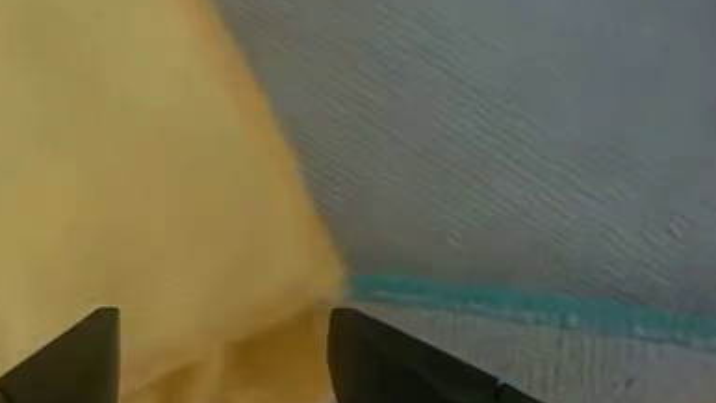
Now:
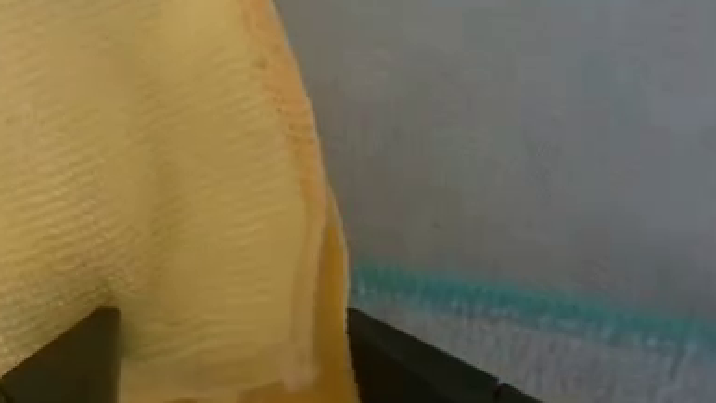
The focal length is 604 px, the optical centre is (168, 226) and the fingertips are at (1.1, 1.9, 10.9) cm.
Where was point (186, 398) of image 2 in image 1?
[187, 363]
